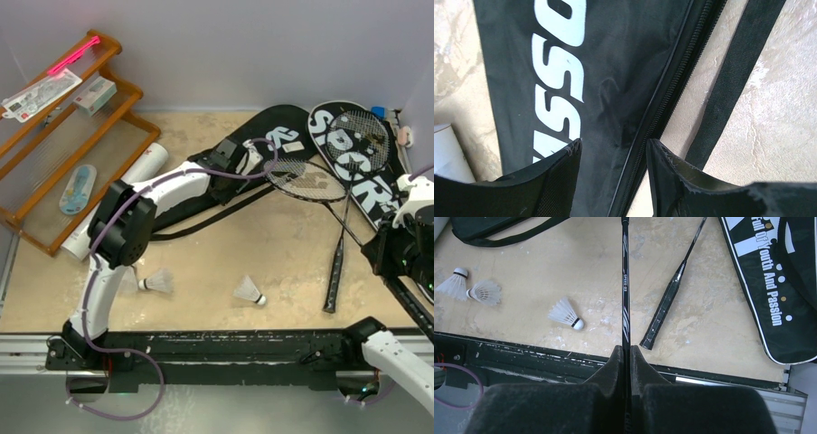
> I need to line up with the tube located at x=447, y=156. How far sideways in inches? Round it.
left by 7
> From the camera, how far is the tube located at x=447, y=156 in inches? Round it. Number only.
8
